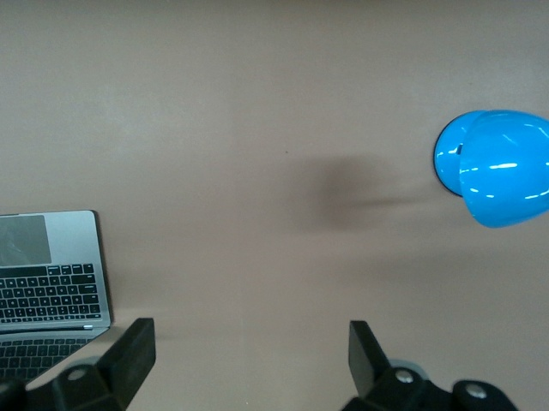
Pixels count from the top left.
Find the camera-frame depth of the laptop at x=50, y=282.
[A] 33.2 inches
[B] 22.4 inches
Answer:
[B] 22.4 inches
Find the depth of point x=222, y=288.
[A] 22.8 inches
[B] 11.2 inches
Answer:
[A] 22.8 inches
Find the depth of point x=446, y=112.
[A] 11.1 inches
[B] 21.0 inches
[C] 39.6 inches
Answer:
[B] 21.0 inches
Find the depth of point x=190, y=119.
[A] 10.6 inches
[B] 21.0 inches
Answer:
[B] 21.0 inches
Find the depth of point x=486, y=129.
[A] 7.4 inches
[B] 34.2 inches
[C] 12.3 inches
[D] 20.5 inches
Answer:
[C] 12.3 inches
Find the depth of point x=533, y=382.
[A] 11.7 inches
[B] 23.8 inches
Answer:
[B] 23.8 inches
